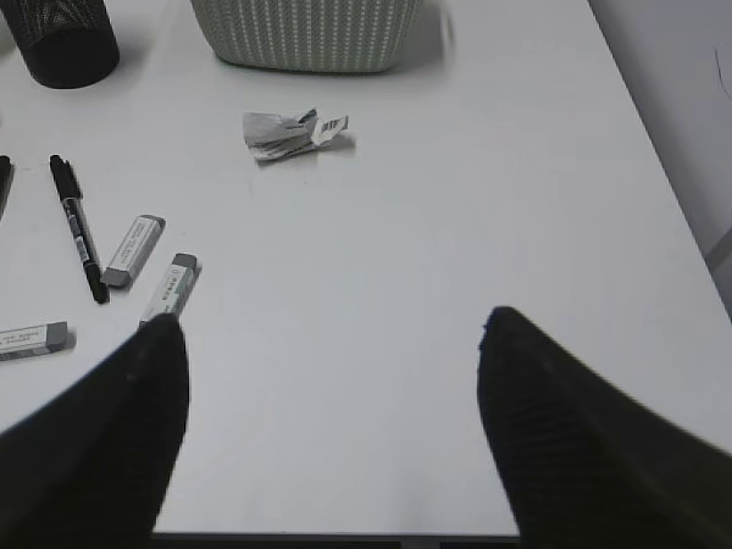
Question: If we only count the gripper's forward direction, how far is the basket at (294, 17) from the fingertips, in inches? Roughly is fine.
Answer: about 15 in

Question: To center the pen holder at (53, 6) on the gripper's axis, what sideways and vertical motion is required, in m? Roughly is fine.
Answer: 0.20 m left, 0.04 m up

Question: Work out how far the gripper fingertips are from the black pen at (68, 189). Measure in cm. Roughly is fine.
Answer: about 36 cm

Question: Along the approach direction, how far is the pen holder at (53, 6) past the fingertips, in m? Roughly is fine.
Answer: about 0.38 m

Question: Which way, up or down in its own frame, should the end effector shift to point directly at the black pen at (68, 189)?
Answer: down

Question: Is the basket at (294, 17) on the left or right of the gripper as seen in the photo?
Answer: left

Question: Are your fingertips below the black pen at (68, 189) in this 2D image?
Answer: yes

